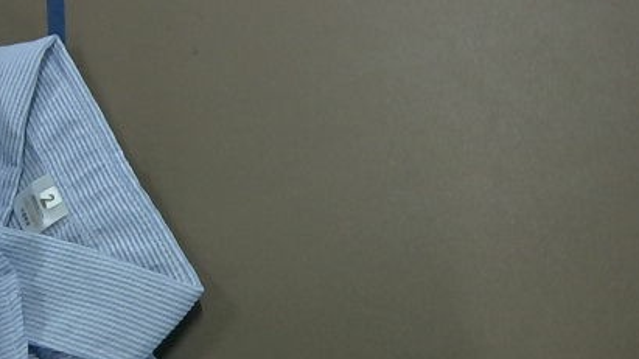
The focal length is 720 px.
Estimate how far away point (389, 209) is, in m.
0.32
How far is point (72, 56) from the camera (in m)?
0.38
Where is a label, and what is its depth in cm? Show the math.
Position in the image: (39, 205)
Endpoints: (15, 218), (59, 194)
Apparent size = √((59 − 15)² + (218 − 194)²) = 50 px
True size ≈ 2.5 cm
Distance from the camera = focal length × true size ÷ apparent size = 720 × 2.5 ÷ 50 = 36.0 cm
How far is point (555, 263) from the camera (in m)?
0.30
